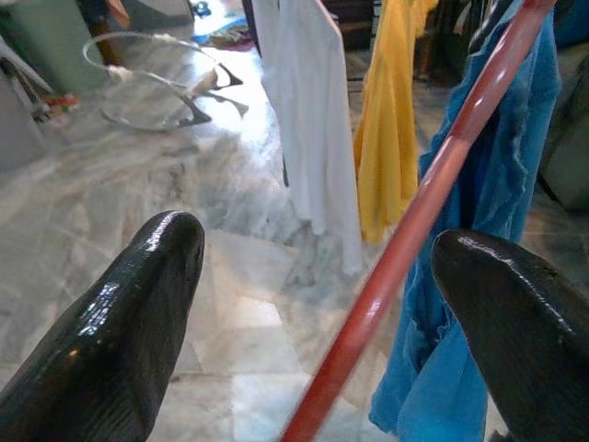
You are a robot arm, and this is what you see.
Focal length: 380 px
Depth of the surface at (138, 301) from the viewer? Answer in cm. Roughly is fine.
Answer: 6 cm
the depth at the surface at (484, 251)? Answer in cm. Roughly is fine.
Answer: 8 cm
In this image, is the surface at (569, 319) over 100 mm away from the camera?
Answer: no
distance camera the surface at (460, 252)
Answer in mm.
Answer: 90 mm
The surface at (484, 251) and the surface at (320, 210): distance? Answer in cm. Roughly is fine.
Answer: 82 cm
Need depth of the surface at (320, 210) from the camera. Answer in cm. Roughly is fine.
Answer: 90 cm
